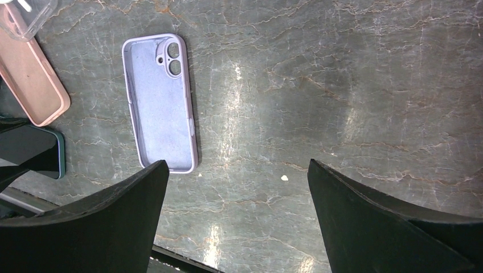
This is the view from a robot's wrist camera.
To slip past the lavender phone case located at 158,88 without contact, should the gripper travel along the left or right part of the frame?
Right.
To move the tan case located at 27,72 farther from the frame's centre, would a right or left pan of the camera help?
Right.
